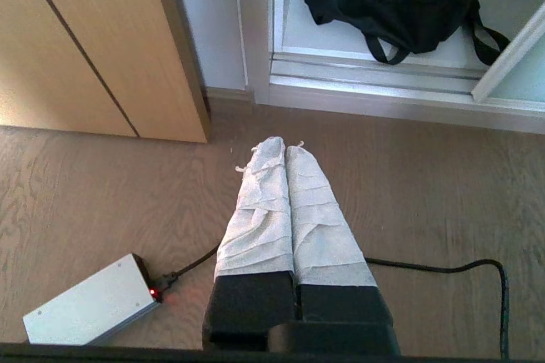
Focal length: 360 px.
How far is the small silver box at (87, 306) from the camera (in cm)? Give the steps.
Actual size ≈ 10.7 cm
Edges: (75, 285), (105, 336)
Size in pixels = √((105 − 75)² + (336 − 285)²) = 59 px
Depth = focal length × actual size ÷ size in pixels = 360 × 10.7 ÷ 59 = 65.3 cm
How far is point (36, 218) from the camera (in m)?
0.765
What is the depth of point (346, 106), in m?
0.817
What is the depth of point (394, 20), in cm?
76.1
